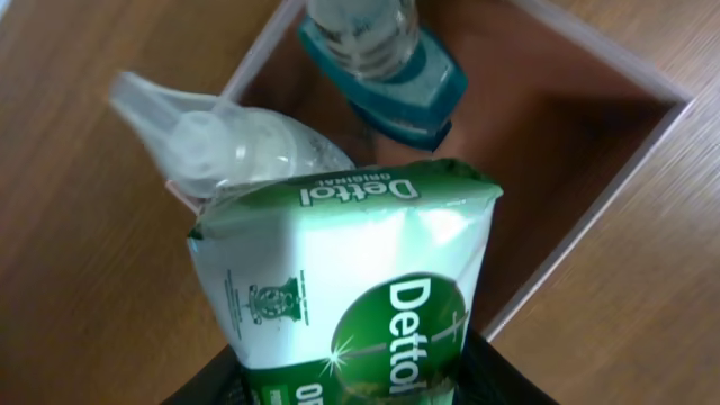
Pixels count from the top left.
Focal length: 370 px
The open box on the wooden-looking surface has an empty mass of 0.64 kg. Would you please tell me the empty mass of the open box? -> 0.64 kg
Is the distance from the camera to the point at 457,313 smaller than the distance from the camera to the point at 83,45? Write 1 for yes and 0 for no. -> 1
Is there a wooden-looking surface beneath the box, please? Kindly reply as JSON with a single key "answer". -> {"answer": "yes"}
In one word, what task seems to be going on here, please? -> Packing
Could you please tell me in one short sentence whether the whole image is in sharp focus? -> No, the image is somewhat soft, with noticeable blur in the background.
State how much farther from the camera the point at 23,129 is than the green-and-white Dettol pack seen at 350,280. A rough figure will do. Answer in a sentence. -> The point at 23,129 is more remote from the camera than the green-and-white Dettol pack seen at 350,280 by 0.29 m.
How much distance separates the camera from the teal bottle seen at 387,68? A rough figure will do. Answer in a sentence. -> From where the picture was taken, the teal bottle seen at 387,68 is about 0.13 m away.
